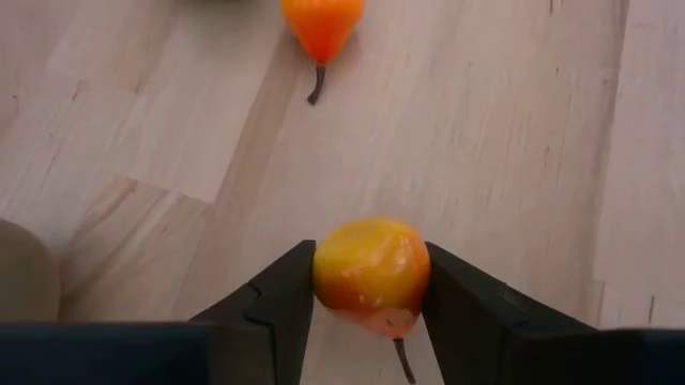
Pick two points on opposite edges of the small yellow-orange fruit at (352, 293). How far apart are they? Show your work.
Physical span ≈ 2.8 cm
Opposite edges: (313, 287), (421, 304)
Span in the image = √((421 - 313)² + (304 - 287)²) = 109 px
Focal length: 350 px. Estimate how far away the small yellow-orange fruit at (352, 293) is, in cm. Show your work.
Depth = focal length × physical span / span in the image = 350 × 2.8 / 109 = 9.0 cm
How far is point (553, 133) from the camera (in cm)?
13.5
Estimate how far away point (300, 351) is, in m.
0.080
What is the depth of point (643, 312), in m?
0.118
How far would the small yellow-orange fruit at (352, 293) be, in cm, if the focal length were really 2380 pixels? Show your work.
Depth = focal length × physical span / span in the image = 2380 × 2.8 / 109 = 61.1 cm
